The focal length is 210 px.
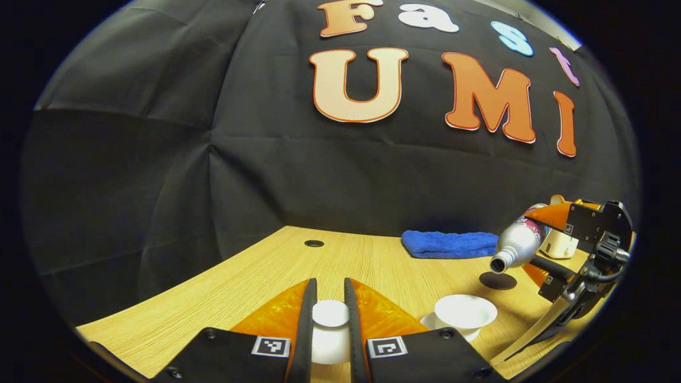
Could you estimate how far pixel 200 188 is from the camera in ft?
1.865

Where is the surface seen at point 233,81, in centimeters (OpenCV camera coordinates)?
(-37.2, -45.3, 57.7)

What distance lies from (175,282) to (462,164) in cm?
101.7

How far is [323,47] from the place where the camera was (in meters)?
0.579

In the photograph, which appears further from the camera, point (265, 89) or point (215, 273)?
point (265, 89)

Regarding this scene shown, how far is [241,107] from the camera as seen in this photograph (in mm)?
603

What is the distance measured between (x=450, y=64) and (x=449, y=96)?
0.143 m

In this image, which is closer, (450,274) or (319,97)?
(450,274)

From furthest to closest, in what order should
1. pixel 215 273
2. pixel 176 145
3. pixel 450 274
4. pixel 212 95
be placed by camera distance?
pixel 212 95 > pixel 176 145 > pixel 450 274 > pixel 215 273

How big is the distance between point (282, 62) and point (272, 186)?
1.707ft

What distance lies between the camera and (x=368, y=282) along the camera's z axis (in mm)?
378

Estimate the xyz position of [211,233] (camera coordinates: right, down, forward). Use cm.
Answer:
(-45.4, 16.7, 62.5)

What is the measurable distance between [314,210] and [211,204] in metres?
0.363

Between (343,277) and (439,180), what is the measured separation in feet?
1.429

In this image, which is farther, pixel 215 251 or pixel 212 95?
pixel 215 251

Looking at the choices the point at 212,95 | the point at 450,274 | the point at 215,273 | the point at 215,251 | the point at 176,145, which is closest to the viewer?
the point at 215,273

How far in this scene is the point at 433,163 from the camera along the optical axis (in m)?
0.590

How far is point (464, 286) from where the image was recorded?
1.091 feet

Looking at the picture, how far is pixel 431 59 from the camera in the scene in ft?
1.668

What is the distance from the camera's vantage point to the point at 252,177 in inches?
25.77

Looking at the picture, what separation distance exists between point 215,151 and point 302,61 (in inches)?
18.48

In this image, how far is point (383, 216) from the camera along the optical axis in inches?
26.00

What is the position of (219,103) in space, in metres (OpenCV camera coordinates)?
(-0.412, -0.352, 0.575)
